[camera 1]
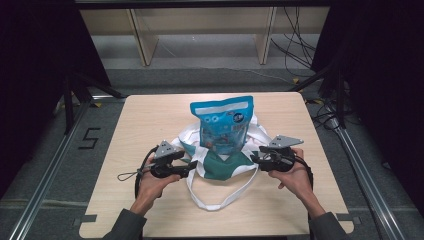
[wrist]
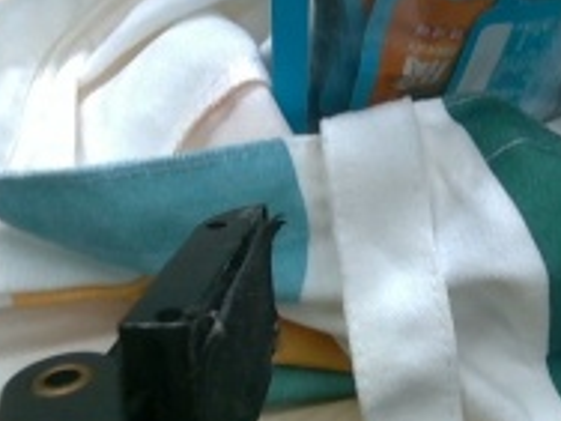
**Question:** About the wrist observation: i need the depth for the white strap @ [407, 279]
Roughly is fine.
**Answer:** 15 cm

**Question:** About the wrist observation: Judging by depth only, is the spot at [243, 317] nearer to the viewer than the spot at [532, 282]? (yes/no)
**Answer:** Yes

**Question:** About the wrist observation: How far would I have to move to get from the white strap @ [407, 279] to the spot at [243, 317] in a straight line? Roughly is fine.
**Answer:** 7 cm

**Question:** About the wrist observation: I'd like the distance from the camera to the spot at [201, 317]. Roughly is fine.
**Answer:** 7 cm

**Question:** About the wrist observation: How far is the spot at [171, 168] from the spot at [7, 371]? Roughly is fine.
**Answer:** 7 cm

